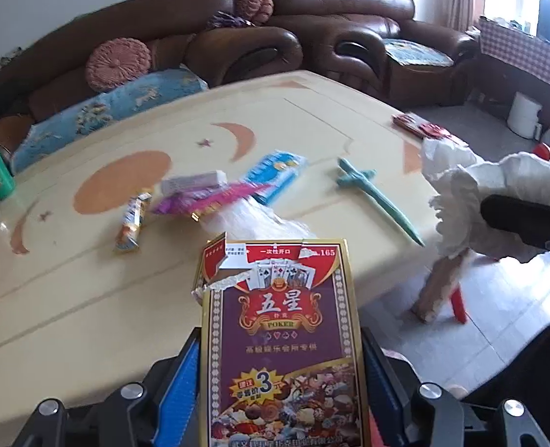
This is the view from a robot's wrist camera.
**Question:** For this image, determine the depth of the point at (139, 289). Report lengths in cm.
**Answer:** about 32.8 centimeters

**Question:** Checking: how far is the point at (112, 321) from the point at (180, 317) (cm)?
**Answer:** about 8.7 centimeters

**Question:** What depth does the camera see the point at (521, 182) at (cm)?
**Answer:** about 10.0 centimeters

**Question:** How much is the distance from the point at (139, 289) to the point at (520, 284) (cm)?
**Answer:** about 112.4 centimeters

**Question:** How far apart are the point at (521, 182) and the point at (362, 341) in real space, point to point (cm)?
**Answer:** about 10.0 centimeters

